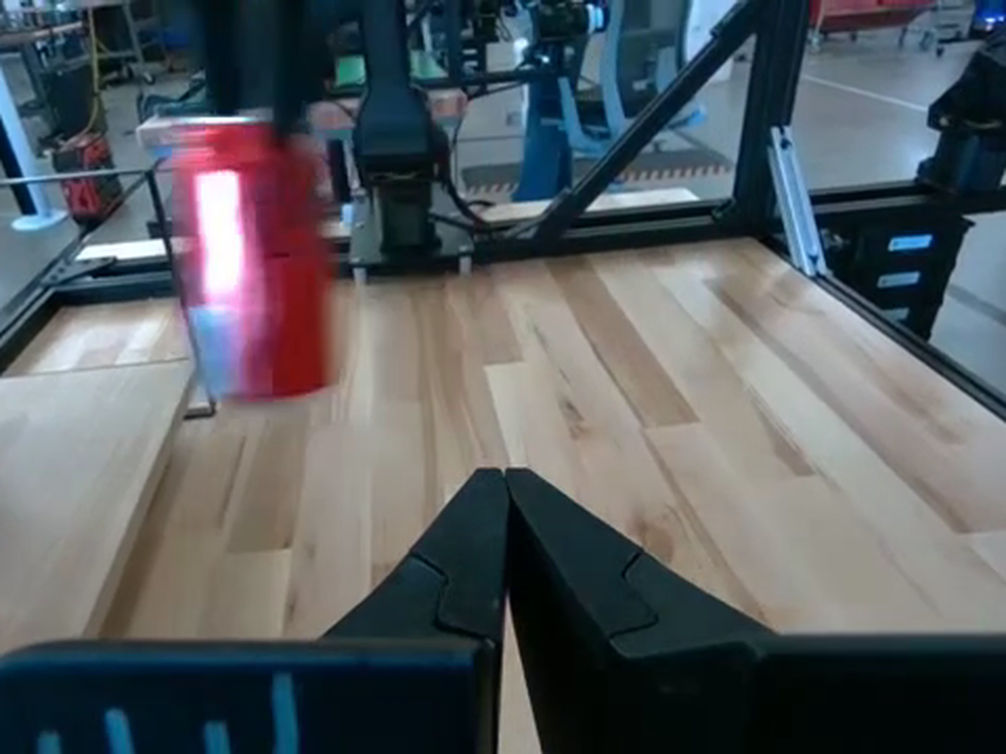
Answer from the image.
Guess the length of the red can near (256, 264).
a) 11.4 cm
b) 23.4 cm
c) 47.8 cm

a)

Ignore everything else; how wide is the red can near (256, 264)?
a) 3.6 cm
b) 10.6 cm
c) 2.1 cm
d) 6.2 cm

d)

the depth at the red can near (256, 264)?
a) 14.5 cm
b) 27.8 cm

b)

